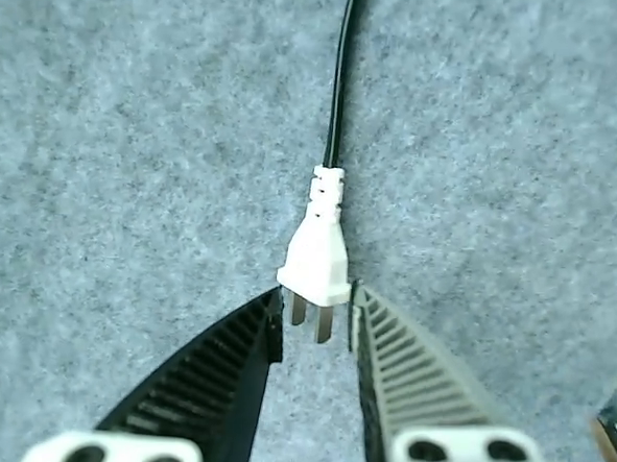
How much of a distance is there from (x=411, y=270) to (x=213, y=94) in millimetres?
82

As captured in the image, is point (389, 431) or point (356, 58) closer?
point (389, 431)

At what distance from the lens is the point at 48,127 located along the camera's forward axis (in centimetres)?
13.6

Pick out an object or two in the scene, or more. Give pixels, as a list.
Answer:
- white two-prong plug [318, 258]

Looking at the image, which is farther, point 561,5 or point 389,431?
point 561,5

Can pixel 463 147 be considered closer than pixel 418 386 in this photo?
No

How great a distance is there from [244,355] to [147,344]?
79mm

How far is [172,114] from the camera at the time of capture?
0.134 meters

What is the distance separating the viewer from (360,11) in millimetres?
124

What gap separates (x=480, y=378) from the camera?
17.0 cm

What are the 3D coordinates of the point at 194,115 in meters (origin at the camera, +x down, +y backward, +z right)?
(-0.033, -0.134, -0.032)

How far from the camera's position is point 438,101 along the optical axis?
133 mm

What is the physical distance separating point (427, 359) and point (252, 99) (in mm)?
83

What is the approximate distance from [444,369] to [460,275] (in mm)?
67

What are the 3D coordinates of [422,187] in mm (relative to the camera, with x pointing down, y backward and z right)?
(-13, -143, 35)

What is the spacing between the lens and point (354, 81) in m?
0.131

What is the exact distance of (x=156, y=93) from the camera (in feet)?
0.433

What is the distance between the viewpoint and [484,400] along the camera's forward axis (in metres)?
0.085
